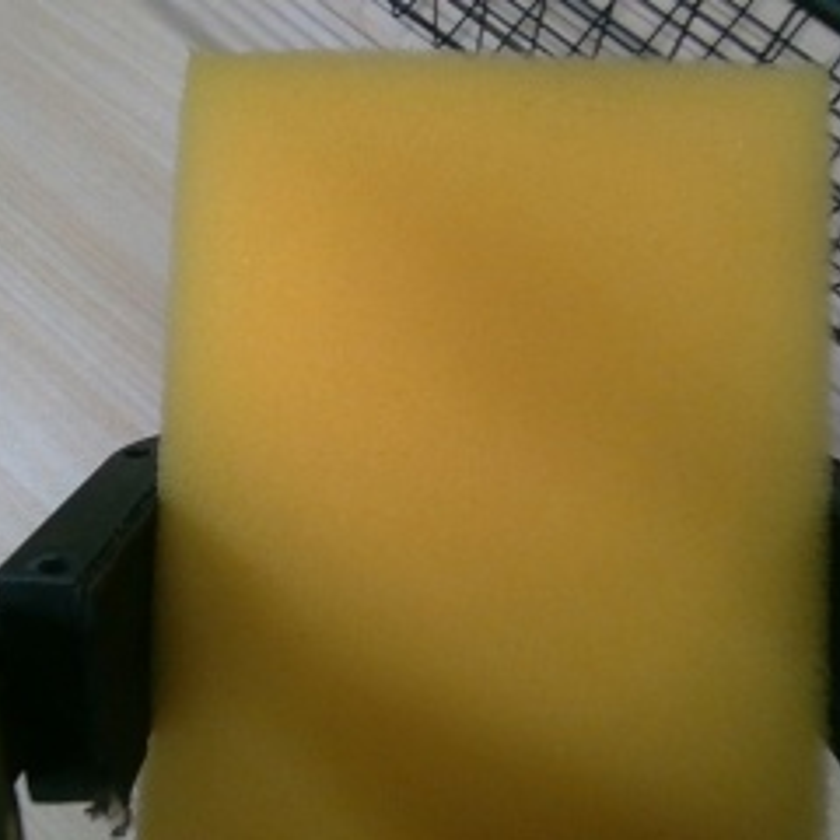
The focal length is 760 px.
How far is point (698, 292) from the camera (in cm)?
7.4
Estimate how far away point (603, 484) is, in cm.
7.4
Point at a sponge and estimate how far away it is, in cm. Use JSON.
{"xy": [491, 456], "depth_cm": 7.4}
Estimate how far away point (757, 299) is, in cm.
7.4
